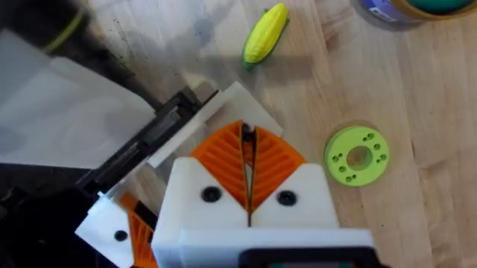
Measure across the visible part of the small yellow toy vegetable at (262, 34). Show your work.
Real size ≈ 3.6 cm
Opposite edges: (252, 29), (277, 43)
Apparent size = sqrt((277 - 252)^2 + (43 - 29)^2) = 29 px
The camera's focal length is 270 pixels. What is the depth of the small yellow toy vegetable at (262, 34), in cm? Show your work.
Depth = focal length * real size / apparent size = 270 * 3.6 / 29 = 33.5 cm
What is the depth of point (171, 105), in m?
0.19
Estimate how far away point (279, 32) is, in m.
0.34
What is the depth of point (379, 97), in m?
0.39
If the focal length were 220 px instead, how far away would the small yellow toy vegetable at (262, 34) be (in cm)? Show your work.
Depth = focal length * real size / apparent size = 220 * 3.6 / 29 = 27.3 cm
